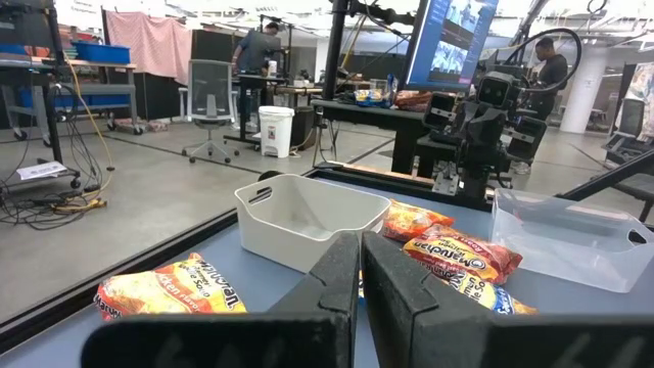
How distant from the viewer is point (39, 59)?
2557mm

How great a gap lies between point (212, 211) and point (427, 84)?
194.7 cm

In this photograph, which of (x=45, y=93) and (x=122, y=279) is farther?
(x=45, y=93)

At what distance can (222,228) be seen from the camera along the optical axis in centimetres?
52.2

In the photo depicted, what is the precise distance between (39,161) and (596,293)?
13.183 feet

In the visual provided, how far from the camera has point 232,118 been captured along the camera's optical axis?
12.610 ft

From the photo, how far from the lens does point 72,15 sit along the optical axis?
430.3cm

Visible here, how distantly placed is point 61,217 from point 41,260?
58.2cm

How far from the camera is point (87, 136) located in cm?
425.9

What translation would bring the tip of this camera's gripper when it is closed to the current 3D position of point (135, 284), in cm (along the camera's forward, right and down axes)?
(20.7, -19.8, 7.5)

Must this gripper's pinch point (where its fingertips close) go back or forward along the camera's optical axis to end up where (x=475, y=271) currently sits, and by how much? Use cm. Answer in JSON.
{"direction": "forward", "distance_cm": 29.5}

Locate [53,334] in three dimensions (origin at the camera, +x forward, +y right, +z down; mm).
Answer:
(304, -256, 137)

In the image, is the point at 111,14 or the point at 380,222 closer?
the point at 380,222

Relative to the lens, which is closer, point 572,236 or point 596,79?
point 572,236

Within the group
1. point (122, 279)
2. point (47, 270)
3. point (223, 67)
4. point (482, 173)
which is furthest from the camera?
point (223, 67)

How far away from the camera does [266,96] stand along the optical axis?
4587mm

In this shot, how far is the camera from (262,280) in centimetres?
40.8

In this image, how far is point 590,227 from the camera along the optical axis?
21.33 inches

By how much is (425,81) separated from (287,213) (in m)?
0.769

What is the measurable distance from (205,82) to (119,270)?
143.18 inches

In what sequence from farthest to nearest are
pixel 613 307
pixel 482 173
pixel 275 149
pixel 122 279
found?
1. pixel 275 149
2. pixel 482 173
3. pixel 613 307
4. pixel 122 279

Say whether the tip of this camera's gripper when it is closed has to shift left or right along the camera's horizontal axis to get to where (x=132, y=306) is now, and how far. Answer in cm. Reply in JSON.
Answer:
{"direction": "left", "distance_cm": 18.9}

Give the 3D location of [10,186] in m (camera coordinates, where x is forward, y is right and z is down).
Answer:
(2.427, -2.366, -0.005)

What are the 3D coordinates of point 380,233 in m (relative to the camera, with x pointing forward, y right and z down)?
(0.487, 0.074, 0.068)

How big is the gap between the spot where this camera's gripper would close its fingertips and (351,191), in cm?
38.8

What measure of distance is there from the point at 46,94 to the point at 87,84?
1563mm

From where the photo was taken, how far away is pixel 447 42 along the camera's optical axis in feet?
3.641
